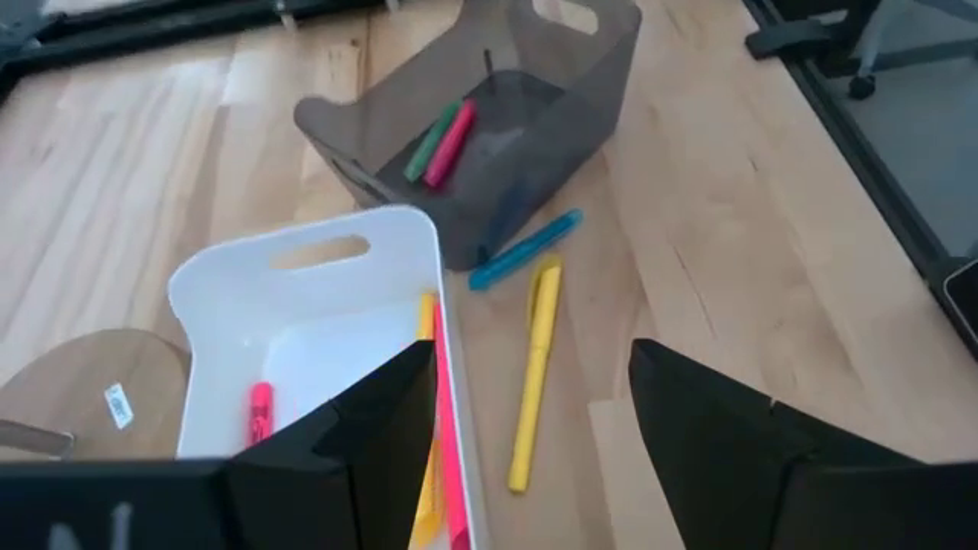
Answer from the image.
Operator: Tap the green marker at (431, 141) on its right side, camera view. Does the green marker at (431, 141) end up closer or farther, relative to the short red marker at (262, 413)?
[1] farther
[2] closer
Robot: 2
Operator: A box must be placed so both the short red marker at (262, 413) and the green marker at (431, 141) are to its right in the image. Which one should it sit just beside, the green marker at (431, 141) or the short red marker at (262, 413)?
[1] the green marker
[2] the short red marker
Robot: 2
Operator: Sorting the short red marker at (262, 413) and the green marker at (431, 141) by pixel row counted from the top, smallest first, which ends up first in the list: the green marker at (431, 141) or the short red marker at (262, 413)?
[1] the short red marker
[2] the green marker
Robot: 2
